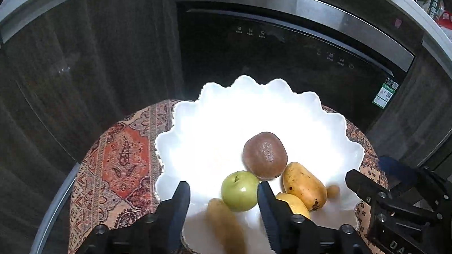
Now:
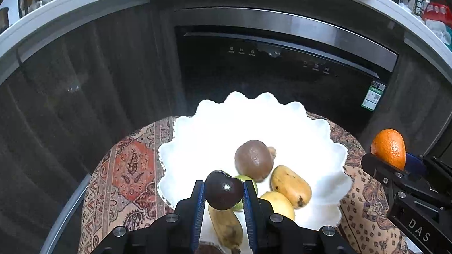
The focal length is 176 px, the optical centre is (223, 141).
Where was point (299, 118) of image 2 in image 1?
[314, 111]
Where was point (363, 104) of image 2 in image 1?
[375, 101]
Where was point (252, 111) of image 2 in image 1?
[262, 99]
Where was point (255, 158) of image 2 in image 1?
[269, 154]
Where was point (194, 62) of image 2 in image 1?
[196, 42]
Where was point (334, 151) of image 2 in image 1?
[350, 149]
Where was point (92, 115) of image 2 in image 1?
[81, 98]
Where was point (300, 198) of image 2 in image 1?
[315, 201]
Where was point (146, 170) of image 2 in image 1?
[139, 161]
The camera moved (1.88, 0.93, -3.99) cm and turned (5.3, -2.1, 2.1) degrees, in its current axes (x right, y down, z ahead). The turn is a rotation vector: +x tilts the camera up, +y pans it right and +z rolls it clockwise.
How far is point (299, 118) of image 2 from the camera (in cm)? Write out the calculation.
Same point in image 1: (314, 111)
Lens distortion: too large to triangulate
Estimated depth ≈ 30.3 cm
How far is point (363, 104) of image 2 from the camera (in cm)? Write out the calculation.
Same point in image 1: (375, 101)
Lens distortion: too large to triangulate
Estimated depth ≈ 34.4 cm
